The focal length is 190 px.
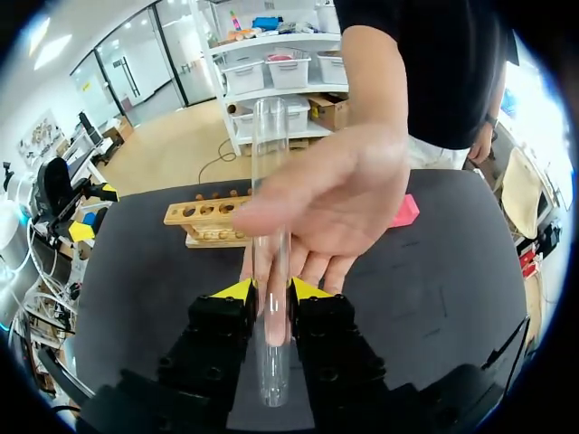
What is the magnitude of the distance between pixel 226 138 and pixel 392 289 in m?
2.053

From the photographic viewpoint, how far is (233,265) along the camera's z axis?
11.52 inches

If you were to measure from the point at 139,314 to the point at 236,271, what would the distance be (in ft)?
0.701

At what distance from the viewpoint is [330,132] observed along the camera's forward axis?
1.485 m

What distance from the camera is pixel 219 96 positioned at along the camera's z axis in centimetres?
120.6

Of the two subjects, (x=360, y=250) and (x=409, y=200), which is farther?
(x=409, y=200)

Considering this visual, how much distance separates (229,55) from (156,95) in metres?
3.690

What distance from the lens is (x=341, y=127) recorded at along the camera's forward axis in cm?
146.4

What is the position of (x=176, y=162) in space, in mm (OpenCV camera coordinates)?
(-1101, -529, 1835)

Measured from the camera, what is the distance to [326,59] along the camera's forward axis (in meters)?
0.980

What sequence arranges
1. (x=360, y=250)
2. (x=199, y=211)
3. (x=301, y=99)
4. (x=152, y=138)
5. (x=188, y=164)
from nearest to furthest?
(x=360, y=250)
(x=199, y=211)
(x=301, y=99)
(x=188, y=164)
(x=152, y=138)

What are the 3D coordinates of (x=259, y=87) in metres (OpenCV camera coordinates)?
(-0.137, -0.901, 1.182)

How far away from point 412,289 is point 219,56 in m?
1.944

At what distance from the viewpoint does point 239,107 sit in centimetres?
145.6

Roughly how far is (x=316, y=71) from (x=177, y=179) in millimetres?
1607

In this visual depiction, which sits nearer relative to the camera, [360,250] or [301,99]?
[360,250]

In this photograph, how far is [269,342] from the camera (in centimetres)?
8.5

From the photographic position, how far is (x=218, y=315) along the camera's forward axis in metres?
0.066

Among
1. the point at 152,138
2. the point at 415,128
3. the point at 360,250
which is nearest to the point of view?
the point at 360,250

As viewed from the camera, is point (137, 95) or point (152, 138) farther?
point (137, 95)

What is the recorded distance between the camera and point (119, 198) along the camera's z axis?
1.416ft

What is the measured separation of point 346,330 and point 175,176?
77.64 inches

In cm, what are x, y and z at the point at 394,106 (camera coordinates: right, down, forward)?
(9.2, -8.2, 11.3)
